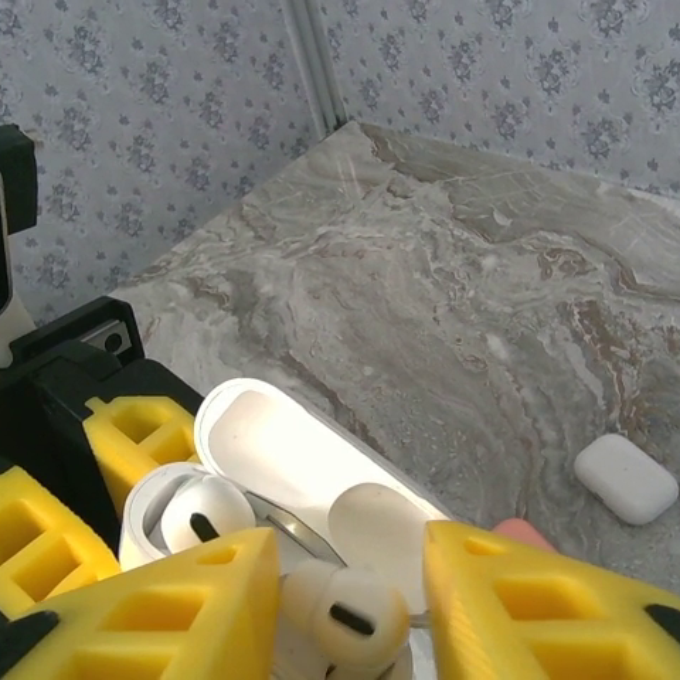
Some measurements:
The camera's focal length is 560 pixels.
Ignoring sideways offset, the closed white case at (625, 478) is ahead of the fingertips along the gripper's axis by 21.2 cm.
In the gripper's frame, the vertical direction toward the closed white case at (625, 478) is down.
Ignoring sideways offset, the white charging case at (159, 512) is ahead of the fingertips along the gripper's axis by 0.6 cm.
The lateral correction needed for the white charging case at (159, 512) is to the left.
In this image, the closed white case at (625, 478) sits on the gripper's right.
